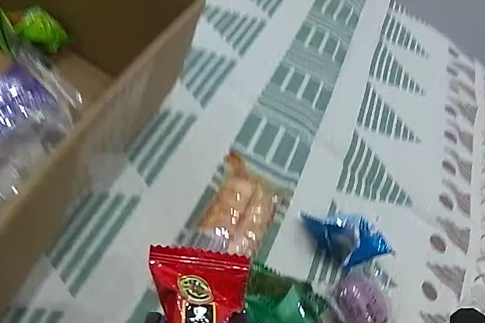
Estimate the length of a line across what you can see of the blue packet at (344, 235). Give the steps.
True span ~ 3.1 cm
Endpoints: (329, 252), (362, 216)
Apparent span = sqrt((362 - 329)**2 + (252 - 216)**2) = 49 px
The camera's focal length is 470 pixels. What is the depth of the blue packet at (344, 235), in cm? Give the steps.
Distance from the camera = focal length * true span / apparent span = 470 * 3.1 / 49 = 29.7 cm
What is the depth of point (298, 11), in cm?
43.6
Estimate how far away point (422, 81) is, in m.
0.45
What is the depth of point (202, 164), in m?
0.30
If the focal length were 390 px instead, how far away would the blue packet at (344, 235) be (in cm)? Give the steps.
Distance from the camera = focal length * true span / apparent span = 390 * 3.1 / 49 = 24.7 cm
